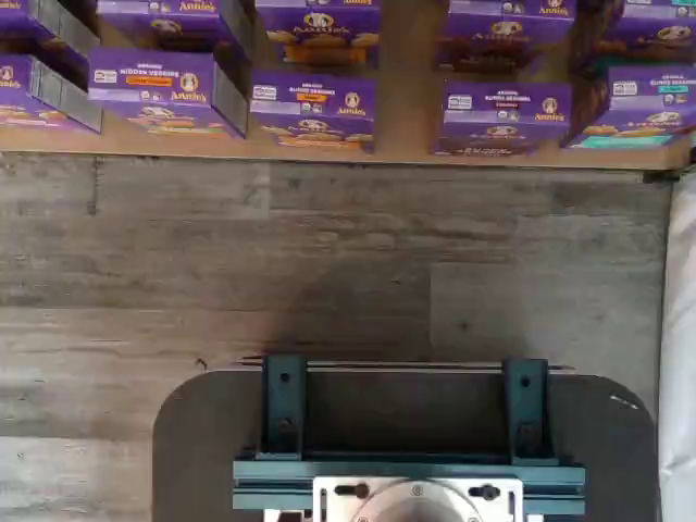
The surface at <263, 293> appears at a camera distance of 1005 millimetres.
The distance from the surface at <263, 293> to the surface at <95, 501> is 410 millimetres.
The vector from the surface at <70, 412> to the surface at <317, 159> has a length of 543 millimetres.
